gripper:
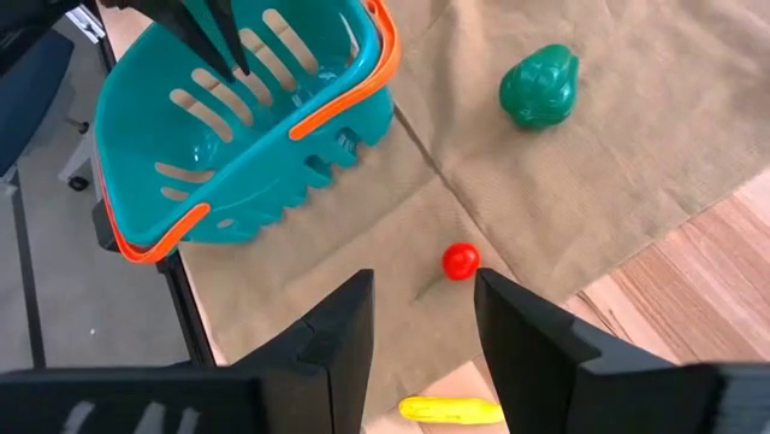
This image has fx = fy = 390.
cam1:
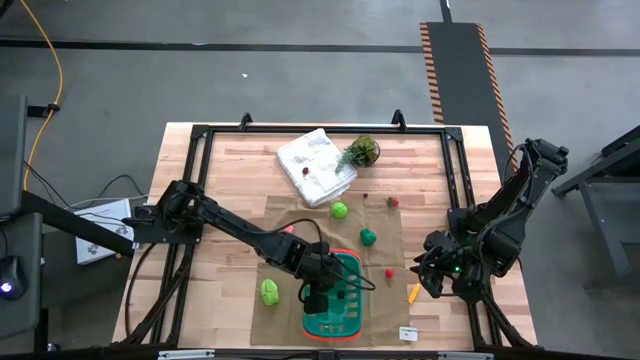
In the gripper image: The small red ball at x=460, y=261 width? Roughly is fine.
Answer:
25 millimeters.
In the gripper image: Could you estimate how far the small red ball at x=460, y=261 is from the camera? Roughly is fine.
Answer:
253 millimeters.
